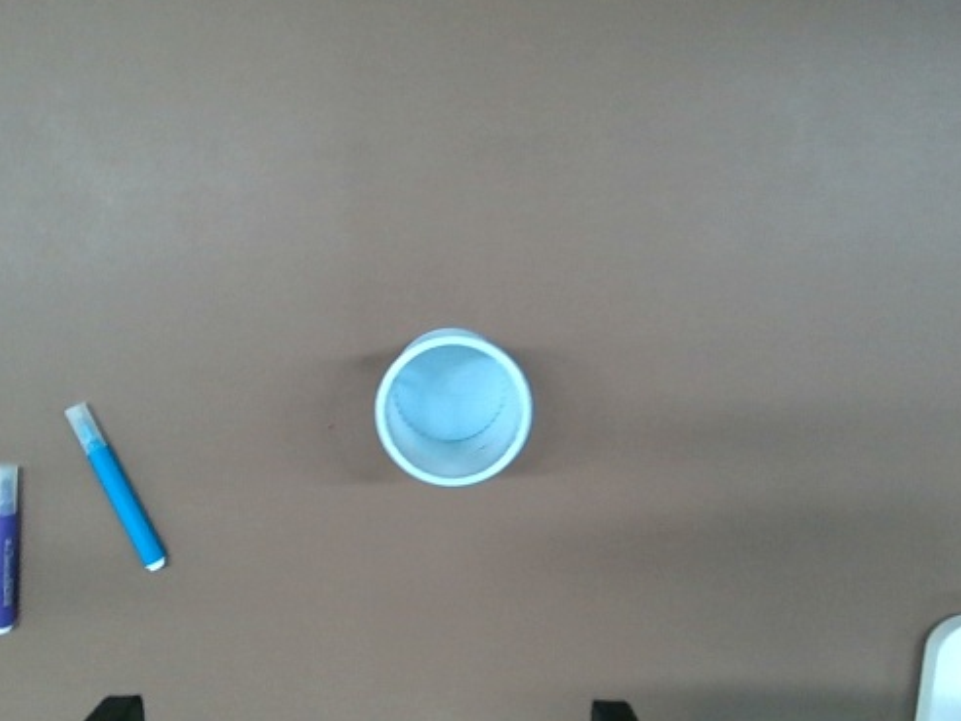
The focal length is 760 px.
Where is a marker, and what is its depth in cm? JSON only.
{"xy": [102, 460], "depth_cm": 54.4}
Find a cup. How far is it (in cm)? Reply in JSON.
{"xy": [454, 407], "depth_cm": 53.5}
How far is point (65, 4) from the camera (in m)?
0.485
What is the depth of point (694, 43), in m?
0.486
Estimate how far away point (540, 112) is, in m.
0.496
